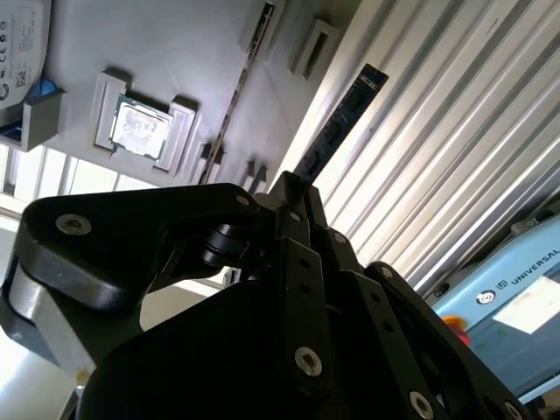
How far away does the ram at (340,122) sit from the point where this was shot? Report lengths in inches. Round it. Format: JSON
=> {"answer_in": 5}
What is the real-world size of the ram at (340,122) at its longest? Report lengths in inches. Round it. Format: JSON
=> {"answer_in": 2}
